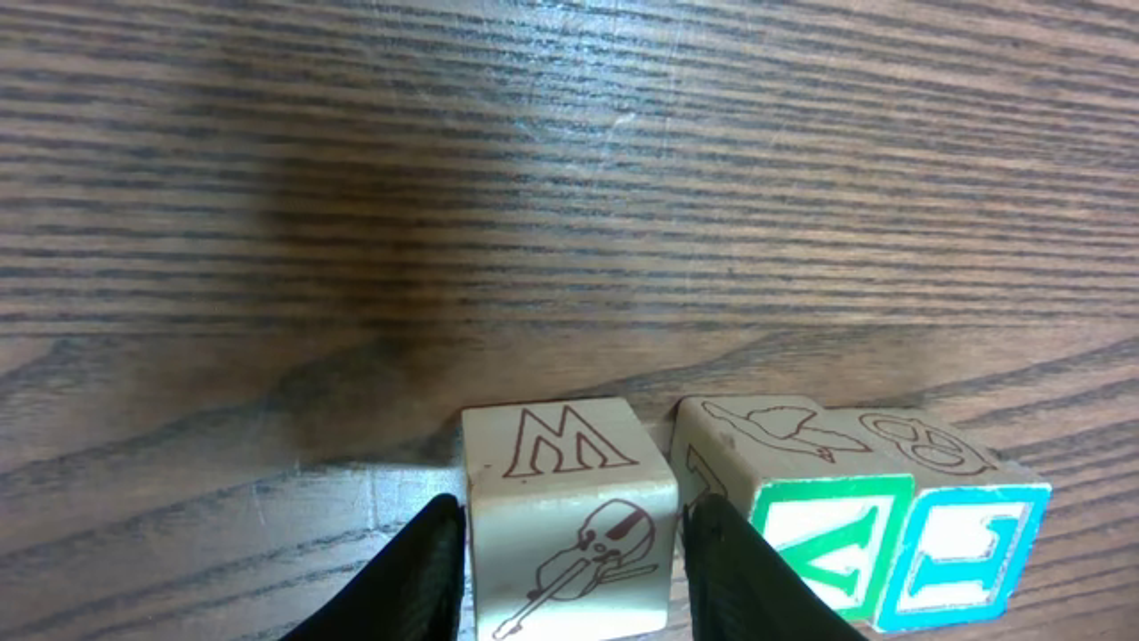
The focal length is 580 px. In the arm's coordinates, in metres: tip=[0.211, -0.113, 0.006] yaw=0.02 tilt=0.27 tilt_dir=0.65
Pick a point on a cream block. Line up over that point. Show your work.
Cream block: pixel (568, 517)
Going straight down, the gripper lands at: (565, 526)
Gap right in the picture: about -0.003 m
Gap up in the picture: about 0.010 m
Picture right, in the arm's axes = (cos(yaw), sin(yaw)) = (cos(0.02), sin(0.02)) = (1.000, 0.020)
Picture up, in the arm's axes = (-sin(yaw), cos(yaw)) = (-0.020, 1.000)
Move = gap right * picture right + gap up * picture up = -0.003 * (1.000, 0.020) + 0.010 * (-0.020, 1.000) = (-0.003, 0.010) m
Goal = tip + move = (0.211, -0.113) + (-0.003, 0.010) = (0.208, -0.103) m
Distance to move = sqrt((-0.003)^2 + 0.010^2) = 0.010 m
Already lined up (within 0.02 m)? 0.010 < 0.02, so yes
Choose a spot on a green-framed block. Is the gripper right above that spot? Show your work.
Green-framed block: pixel (810, 517)
Going straight down, the gripper lands at: (565, 526)
Gap right in the picture: about 0.036 m
Gap up in the picture: about 0.004 m
Picture right, in the arm's axes = (cos(yaw), sin(yaw)) = (cos(0.02), sin(0.02)) = (1.000, 0.020)
Picture up, in the arm's axes = (-sin(yaw), cos(yaw)) = (-0.020, 1.000)
Move = gap right * picture right + gap up * picture up = 0.036 * (1.000, 0.020) + 0.004 * (-0.020, 1.000) = (0.036, 0.005) m
Goal = tip + move = (0.211, -0.113) + (0.036, 0.005) = (0.247, -0.108) m
Distance to move = sqrt(0.036^2 + 0.005^2) = 0.036 m
Lined up (within 0.02 m)? 0.036 >= 0.02, so no
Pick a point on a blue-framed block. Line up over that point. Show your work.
Blue-framed block: pixel (972, 533)
Going straight down, the gripper lands at: (565, 526)
Gap right in the picture: about 0.070 m
Gap up in the picture: about -0.004 m
Picture right, in the arm's axes = (cos(yaw), sin(yaw)) = (cos(0.02), sin(0.02)) = (1.000, 0.020)
Picture up, in the arm's axes = (-sin(yaw), cos(yaw)) = (-0.020, 1.000)
Move = gap right * picture right + gap up * picture up = 0.070 * (1.000, 0.020) + (-0.004) * (-0.020, 1.000) = (0.070, -0.003) m
Goal = tip + move = (0.211, -0.113) + (0.070, -0.003) = (0.281, -0.116) m
Distance to move = sqrt(0.070^2 + (-0.003)^2) = 0.070 m
Already lined up (within 0.02 m)? 0.070 >= 0.02, so no
